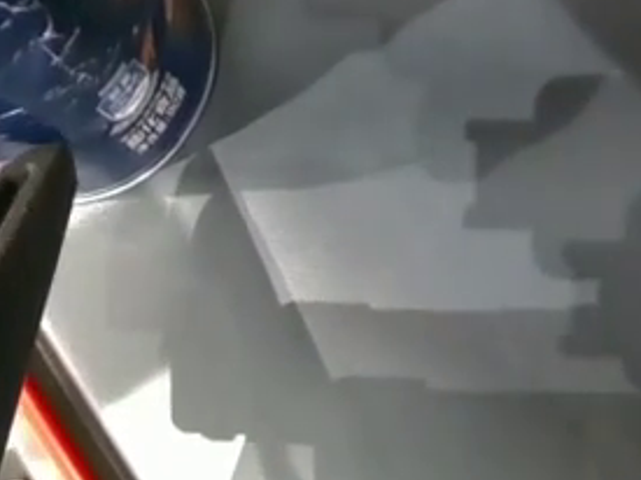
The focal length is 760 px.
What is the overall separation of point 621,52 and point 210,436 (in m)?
0.14

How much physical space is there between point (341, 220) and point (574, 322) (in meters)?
0.06

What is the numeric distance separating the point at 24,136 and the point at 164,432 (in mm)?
79

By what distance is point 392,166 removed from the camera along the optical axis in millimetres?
183

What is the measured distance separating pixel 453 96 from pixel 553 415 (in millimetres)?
78

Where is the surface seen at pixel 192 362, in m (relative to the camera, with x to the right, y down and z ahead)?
(-0.030, 0.028, 0.177)

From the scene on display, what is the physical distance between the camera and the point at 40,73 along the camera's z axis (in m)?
0.11

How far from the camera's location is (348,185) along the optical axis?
0.599 feet

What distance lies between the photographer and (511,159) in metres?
0.18

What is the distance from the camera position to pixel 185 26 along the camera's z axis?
0.16 meters

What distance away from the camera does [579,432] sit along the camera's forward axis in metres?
0.17

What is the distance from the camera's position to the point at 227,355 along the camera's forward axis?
17.7 cm

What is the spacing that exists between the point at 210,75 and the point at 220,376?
0.236ft

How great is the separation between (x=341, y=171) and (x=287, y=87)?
25 mm

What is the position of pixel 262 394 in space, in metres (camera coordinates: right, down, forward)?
(-0.013, 0.035, 0.176)

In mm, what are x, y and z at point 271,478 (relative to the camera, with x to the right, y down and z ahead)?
(-11, 53, 173)

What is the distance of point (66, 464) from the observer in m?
0.18

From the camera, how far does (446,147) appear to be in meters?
0.18
